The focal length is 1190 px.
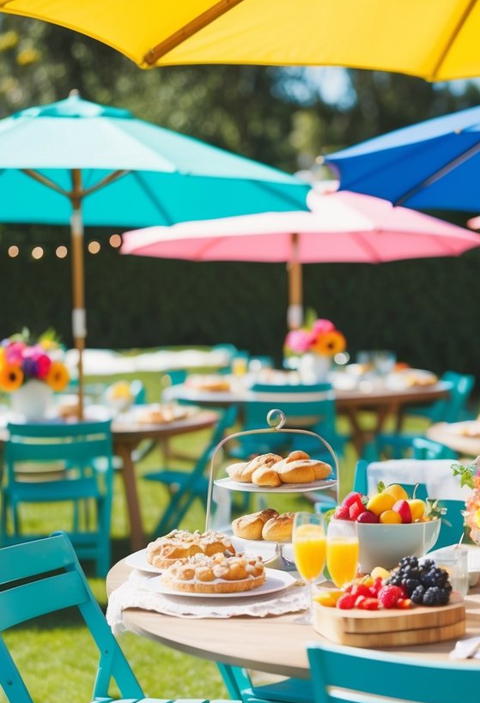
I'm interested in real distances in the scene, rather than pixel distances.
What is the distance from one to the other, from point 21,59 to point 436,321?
9.74m

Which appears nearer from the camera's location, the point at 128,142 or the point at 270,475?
the point at 270,475

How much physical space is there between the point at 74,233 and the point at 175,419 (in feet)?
4.02

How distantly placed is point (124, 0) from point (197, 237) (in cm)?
508

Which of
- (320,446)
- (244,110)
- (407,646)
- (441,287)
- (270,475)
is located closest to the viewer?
(407,646)

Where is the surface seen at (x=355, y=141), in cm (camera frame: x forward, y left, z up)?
(2579, -249, 454)

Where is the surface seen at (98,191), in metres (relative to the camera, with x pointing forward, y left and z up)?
(7.52, 0.89, 1.00)

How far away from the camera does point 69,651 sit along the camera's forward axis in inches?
214

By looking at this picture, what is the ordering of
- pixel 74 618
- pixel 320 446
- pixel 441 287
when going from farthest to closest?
pixel 441 287, pixel 320 446, pixel 74 618

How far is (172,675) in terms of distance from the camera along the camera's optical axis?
5.10 meters

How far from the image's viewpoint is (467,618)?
2800 millimetres

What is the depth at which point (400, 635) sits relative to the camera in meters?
2.54

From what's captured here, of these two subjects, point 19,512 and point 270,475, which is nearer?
point 270,475

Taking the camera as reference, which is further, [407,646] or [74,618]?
[74,618]

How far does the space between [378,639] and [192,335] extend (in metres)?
13.5

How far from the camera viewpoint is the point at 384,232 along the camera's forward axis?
352 inches

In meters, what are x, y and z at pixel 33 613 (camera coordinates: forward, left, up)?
(3.22, 0.56, -0.71)

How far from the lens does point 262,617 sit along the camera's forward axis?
279 cm

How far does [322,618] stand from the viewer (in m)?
2.61

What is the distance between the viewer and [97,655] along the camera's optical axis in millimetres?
5281

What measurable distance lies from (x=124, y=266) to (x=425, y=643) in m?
12.9

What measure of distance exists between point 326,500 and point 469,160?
256 centimetres

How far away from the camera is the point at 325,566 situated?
348cm
